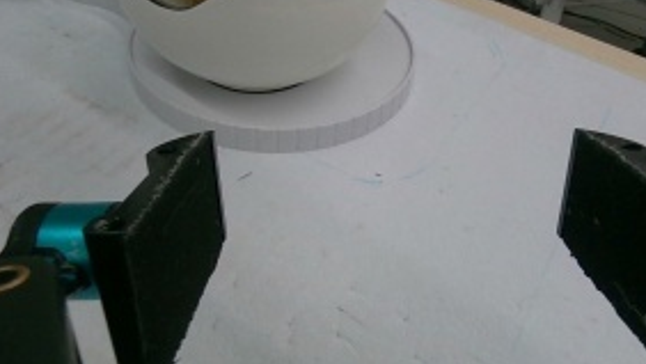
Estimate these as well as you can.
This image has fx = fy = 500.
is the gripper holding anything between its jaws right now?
No, the space between the jaws is empty.
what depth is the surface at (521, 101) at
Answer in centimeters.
I'd say 29.8 centimetres.
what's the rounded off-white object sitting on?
a flat round white base
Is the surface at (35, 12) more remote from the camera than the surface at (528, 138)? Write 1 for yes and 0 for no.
1
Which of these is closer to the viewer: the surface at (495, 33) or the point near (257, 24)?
That would be the point near (257, 24).
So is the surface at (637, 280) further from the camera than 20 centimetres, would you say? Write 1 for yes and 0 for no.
0
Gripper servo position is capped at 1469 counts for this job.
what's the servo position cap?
1469 counts
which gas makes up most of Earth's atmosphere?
nitrogen
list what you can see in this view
Two black gripper jaws with a teal part on the left, a rounded off-white object on a round white base, and a white work surface with a pale wood edge.
